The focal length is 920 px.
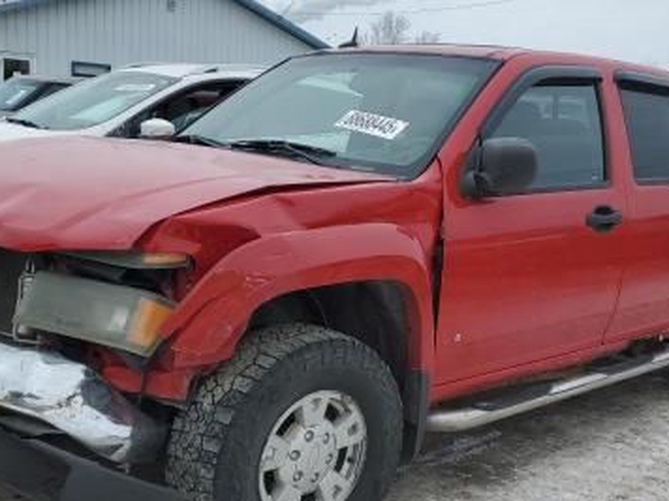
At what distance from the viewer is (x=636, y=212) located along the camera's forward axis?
434cm

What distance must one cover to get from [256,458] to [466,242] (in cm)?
120

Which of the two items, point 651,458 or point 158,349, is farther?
point 651,458

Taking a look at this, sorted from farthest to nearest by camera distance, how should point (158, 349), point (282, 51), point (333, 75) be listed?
point (282, 51), point (333, 75), point (158, 349)

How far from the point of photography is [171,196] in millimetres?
2874

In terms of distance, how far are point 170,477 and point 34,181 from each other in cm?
108

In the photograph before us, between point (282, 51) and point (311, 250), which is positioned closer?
point (311, 250)

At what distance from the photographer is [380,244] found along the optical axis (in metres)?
3.11

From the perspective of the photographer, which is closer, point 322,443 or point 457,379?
point 322,443

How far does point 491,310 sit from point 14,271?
1.77 meters

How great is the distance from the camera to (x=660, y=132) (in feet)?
15.6

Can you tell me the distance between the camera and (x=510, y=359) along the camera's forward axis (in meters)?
3.87

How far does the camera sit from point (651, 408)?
5267 mm

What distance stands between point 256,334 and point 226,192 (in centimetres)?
48

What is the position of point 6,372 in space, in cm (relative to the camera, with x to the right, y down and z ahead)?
(-96, 36, 281)

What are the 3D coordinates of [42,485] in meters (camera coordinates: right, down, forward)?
(-0.85, 0.69, 2.78)

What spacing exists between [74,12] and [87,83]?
704 inches

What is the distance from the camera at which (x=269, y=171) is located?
3.28 metres

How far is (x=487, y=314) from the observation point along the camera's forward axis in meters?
3.65

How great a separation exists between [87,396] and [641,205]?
283cm

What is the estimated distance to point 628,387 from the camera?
570cm

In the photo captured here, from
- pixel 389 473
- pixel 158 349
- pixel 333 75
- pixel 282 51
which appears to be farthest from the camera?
pixel 282 51

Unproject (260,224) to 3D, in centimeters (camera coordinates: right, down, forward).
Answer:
(-22, -8, 287)
